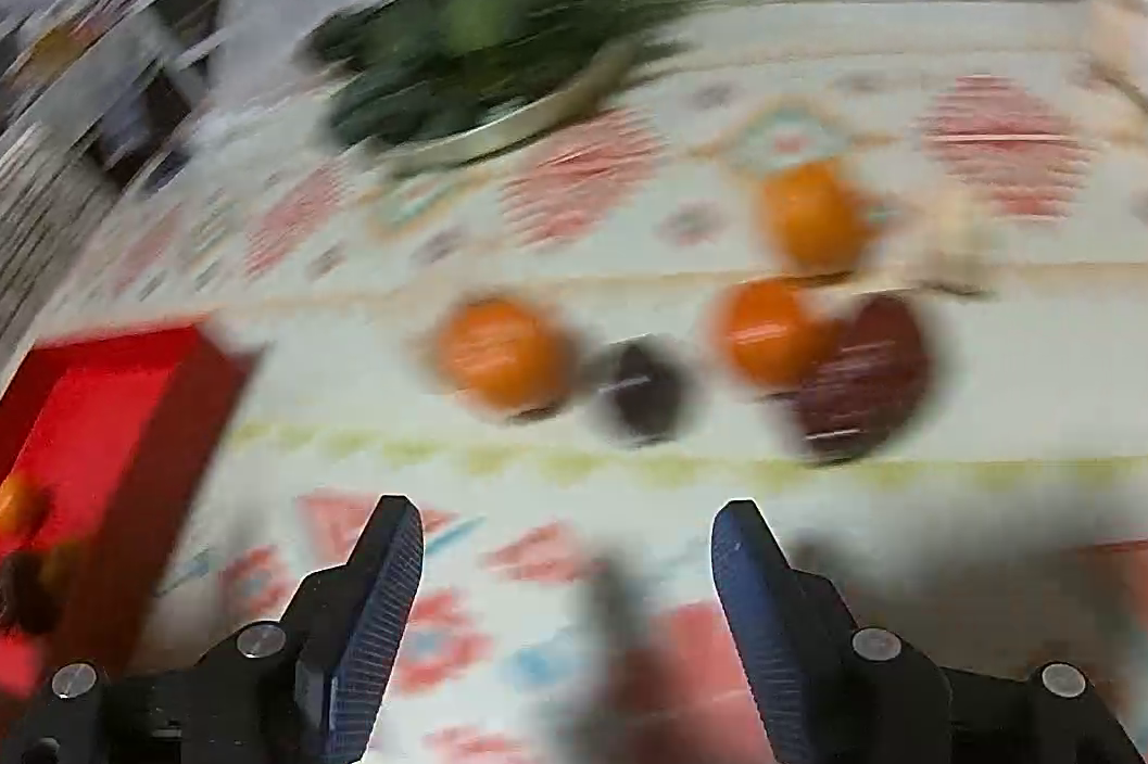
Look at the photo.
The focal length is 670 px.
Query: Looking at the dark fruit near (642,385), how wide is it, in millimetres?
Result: 25
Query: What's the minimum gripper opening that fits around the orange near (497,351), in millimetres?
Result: 44
